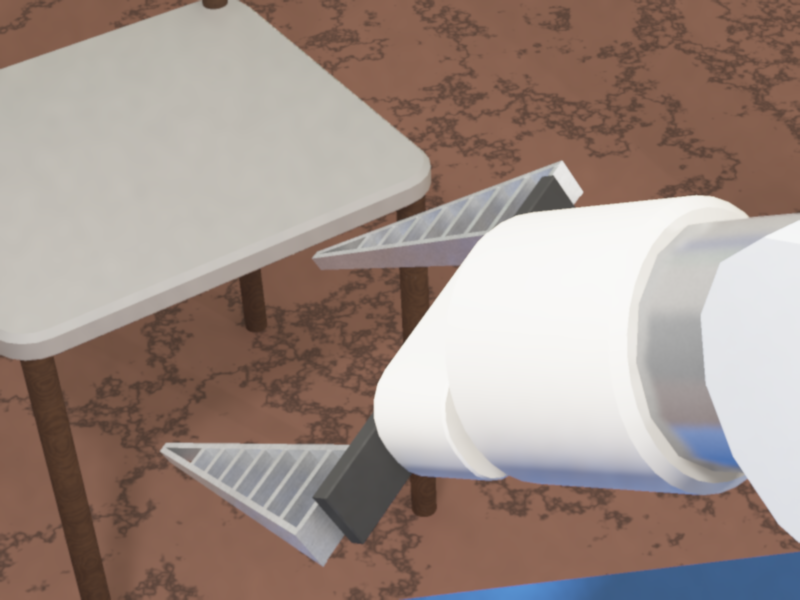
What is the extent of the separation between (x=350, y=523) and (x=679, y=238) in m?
0.120

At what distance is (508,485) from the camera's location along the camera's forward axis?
183.0 cm

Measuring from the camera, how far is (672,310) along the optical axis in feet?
1.230

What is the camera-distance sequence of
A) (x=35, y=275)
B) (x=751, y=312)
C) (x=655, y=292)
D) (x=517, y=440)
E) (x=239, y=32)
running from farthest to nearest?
(x=239, y=32) → (x=35, y=275) → (x=517, y=440) → (x=655, y=292) → (x=751, y=312)

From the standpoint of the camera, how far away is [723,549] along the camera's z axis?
174.6 cm

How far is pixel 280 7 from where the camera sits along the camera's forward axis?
104.97 inches

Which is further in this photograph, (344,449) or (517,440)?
(344,449)

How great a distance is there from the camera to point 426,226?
543 millimetres

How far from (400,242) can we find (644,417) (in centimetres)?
17.0

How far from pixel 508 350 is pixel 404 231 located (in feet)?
0.494

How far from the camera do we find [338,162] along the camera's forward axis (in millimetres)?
1526

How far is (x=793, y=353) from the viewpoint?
334 mm

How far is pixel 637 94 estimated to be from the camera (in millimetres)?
2427

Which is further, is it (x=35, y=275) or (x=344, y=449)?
(x=35, y=275)

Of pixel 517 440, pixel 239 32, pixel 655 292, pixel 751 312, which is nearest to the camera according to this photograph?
pixel 751 312

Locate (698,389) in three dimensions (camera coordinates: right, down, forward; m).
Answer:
(0.068, 0.020, 0.370)

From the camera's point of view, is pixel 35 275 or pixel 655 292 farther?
pixel 35 275

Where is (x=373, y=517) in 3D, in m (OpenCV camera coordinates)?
(-0.007, 0.059, 0.445)

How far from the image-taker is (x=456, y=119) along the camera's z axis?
2.396m

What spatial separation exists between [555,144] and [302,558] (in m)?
0.830

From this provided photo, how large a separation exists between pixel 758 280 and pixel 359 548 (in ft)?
4.801

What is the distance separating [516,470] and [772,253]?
12.3 centimetres

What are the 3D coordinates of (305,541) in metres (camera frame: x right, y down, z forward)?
(-0.025, 0.065, 0.437)
